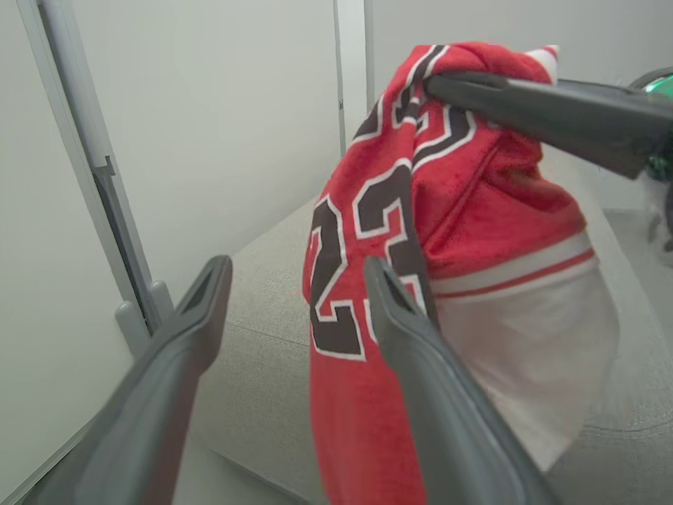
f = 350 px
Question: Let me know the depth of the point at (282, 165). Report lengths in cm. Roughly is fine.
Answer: Roughly 107 cm.

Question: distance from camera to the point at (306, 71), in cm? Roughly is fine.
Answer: Maybe 111 cm.

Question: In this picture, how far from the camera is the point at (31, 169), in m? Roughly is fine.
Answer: 0.45 m from the camera.

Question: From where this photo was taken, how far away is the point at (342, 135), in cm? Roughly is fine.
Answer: It's about 145 cm away.

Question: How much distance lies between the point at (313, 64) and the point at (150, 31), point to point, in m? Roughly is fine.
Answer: Roughly 0.66 m in a straight line.

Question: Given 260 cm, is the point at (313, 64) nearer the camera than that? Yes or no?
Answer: Yes

